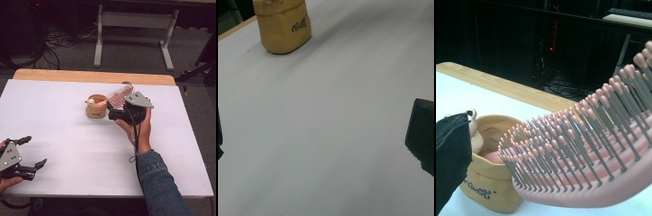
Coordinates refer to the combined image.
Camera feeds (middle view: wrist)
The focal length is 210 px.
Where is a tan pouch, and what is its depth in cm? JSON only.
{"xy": [284, 25], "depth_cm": 29.5}
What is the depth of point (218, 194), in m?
0.171
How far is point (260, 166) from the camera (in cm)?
18.2
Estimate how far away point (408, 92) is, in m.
0.205
